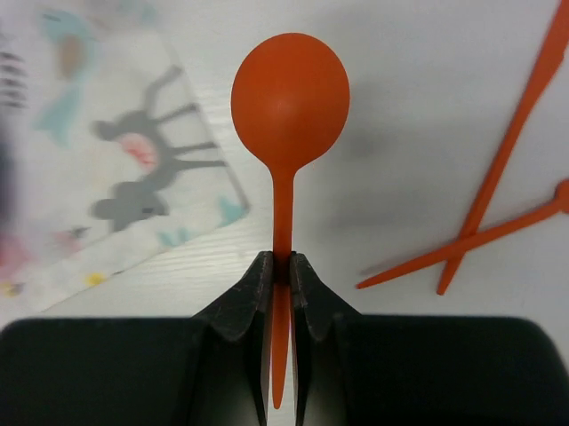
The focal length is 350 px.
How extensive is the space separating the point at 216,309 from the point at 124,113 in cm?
17.2

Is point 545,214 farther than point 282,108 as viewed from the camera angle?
Yes

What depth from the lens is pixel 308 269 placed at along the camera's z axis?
0.120m

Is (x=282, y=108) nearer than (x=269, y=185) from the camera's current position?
Yes

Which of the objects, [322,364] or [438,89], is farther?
[438,89]

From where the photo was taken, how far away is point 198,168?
8.56 inches

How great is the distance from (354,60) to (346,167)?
6.1cm

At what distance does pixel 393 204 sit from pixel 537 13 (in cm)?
12.8

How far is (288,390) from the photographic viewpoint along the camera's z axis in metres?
0.246

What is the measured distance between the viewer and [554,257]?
21.6 centimetres

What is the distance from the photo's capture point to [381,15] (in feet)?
0.637

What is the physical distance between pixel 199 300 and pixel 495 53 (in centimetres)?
23.4

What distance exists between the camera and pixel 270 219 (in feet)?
0.728

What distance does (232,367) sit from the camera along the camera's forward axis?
0.053 meters

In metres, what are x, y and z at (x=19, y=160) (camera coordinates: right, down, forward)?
(-0.168, -0.033, 0.222)

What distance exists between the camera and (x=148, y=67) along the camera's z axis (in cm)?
20.7

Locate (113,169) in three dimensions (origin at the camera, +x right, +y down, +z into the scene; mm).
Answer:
(-106, -27, 220)

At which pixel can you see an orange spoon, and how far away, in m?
[290,89], 0.111 m
